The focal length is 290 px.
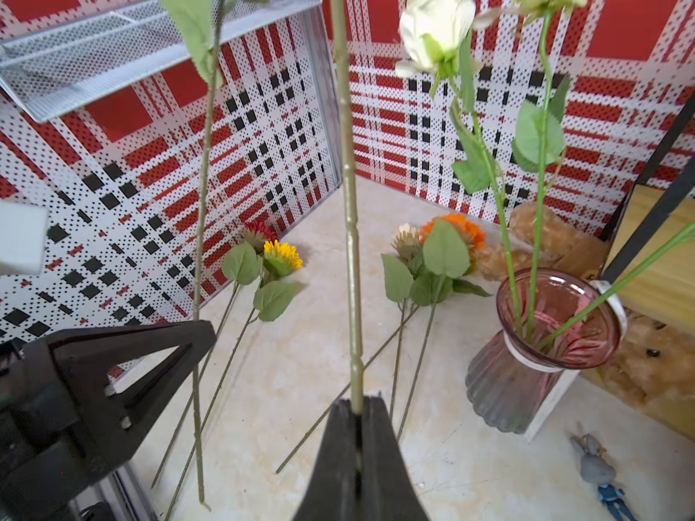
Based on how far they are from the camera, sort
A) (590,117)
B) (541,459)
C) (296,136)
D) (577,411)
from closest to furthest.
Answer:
(541,459), (577,411), (590,117), (296,136)

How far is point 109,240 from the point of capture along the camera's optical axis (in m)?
0.496

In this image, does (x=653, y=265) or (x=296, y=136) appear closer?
(x=653, y=265)

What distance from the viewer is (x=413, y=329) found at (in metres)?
0.509

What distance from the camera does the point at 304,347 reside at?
0.521m

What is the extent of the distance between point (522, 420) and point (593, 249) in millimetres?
252

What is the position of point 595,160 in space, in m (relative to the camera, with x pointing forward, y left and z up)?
(0.462, -0.405, 0.152)

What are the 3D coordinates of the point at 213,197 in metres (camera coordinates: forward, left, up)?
(0.608, 0.274, 0.123)

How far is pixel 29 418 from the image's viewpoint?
0.121 metres

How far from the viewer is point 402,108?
2.052ft

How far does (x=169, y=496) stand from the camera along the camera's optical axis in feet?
1.355

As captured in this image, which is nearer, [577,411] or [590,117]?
[577,411]

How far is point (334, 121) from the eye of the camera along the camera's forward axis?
2.409ft

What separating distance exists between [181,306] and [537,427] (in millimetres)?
669

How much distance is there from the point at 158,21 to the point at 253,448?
56.7 cm

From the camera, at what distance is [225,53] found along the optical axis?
51.7 cm

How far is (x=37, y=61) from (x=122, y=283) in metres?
0.324
